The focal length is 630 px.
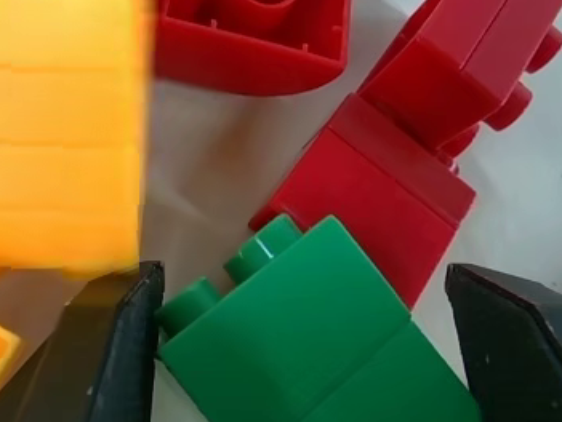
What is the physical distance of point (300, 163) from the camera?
0.108 metres

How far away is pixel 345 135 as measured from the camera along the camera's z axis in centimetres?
11.2

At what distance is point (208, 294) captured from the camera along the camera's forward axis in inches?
3.56

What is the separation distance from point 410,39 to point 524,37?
0.020 metres

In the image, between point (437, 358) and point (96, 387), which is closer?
point (96, 387)

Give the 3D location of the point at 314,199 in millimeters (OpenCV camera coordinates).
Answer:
(6, -2, 107)

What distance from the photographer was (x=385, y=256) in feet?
0.354

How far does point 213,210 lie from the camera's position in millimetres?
116

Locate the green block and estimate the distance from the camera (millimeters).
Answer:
(317, 389), 85 millimeters

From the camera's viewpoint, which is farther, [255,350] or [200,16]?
[200,16]

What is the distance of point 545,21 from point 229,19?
5.5cm

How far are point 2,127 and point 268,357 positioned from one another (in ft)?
0.148

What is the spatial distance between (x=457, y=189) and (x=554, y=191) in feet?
0.124

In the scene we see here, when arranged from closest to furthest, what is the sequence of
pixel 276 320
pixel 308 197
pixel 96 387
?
pixel 96 387 → pixel 276 320 → pixel 308 197

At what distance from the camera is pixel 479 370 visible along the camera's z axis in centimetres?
9.5

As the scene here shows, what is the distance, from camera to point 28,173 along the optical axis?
0.080 metres

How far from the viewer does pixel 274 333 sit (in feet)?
0.281

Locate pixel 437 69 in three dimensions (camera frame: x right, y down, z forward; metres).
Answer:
(0.026, -0.024, 0.107)
